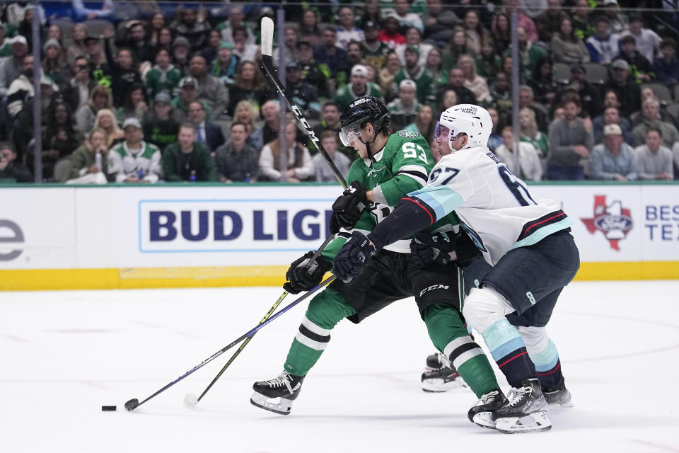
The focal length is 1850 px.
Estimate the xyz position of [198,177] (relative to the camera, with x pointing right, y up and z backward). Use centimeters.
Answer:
(-120, 42, -1580)

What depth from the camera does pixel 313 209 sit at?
16078 mm

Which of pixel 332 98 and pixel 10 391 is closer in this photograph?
pixel 10 391

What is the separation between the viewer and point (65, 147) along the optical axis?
1541 cm

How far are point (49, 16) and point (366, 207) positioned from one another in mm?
9119

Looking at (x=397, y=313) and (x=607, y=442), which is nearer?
(x=607, y=442)

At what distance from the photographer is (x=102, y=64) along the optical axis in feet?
51.7

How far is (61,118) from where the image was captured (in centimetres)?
1537

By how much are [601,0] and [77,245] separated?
7411 millimetres

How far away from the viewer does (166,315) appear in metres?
12.4

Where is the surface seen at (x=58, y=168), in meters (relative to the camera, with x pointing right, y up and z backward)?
(-2.33, 0.48, -15.38)

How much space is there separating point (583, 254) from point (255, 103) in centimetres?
326

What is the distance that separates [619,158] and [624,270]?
1.01 meters

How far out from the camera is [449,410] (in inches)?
268

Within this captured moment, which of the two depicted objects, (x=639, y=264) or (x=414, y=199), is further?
(x=639, y=264)

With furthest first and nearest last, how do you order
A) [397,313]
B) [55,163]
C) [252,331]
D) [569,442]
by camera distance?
[55,163]
[397,313]
[252,331]
[569,442]

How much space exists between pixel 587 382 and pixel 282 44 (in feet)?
28.4

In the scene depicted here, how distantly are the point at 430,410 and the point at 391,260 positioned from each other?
578mm

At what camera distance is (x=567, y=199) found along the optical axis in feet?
54.3

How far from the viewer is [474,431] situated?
600 centimetres

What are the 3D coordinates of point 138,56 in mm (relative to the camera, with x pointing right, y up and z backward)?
(-1720, 1453, -15906)

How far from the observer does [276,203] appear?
16.0 metres

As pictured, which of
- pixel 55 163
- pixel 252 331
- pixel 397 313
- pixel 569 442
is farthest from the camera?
pixel 55 163
